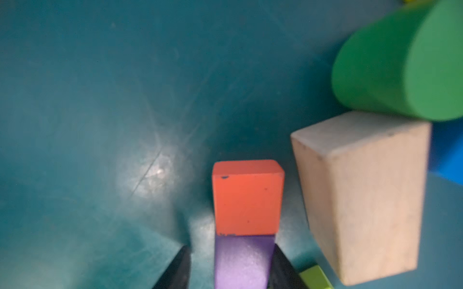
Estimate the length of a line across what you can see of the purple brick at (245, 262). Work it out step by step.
Physical size ≈ 2.8 cm
Opposite edges: (214, 262), (271, 262)
Apparent size = 271 - 214 = 57 px
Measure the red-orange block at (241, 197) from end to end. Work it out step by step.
Physical size ≈ 2.9 cm
Opposite edges: (213, 199), (282, 196)
Apparent size = √((282 - 213)² + (199 - 196)²) = 69 px
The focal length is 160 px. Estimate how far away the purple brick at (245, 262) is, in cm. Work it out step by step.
Depth = focal length · physical size / apparent size = 160 · 2.8 / 57 = 7.9 cm
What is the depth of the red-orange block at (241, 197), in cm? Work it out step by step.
Depth = focal length · physical size / apparent size = 160 · 2.9 / 69 = 6.7 cm
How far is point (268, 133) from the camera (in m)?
0.075
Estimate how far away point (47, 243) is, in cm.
9.7
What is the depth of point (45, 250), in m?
0.099
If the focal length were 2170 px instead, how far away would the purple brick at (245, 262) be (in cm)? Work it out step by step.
Depth = focal length · physical size / apparent size = 2170 · 2.8 / 57 = 106.6 cm
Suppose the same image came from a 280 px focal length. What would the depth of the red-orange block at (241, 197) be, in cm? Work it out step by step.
Depth = focal length · physical size / apparent size = 280 · 2.9 / 69 = 11.8 cm
